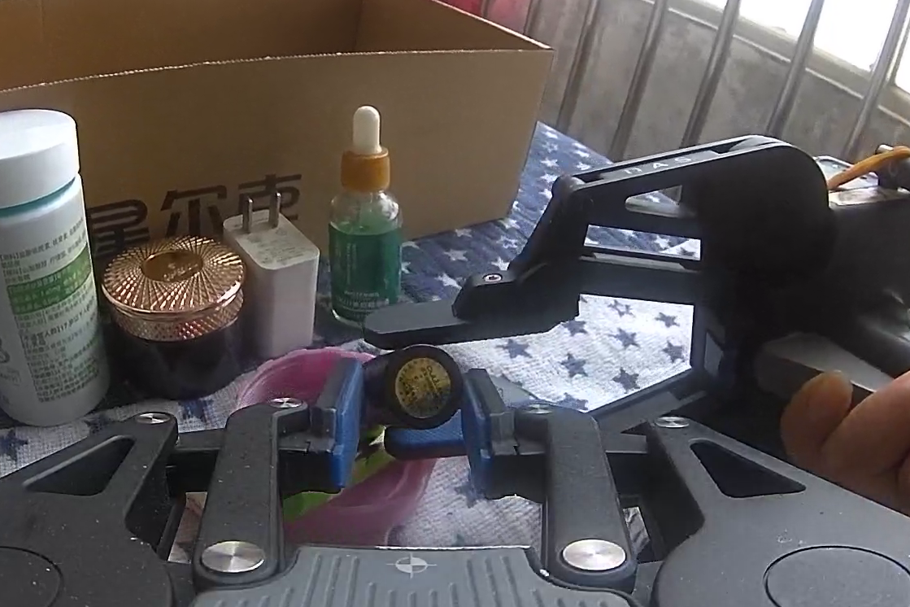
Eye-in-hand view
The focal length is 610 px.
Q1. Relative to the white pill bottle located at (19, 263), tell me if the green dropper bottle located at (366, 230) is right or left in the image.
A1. Right

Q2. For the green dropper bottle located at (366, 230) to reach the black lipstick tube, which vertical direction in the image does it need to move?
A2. Down

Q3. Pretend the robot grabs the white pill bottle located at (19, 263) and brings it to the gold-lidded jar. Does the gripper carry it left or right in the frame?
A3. Right

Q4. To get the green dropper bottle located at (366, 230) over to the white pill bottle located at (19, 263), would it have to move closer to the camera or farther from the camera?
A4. Closer

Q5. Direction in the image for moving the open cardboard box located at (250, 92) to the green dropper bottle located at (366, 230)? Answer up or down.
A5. Down

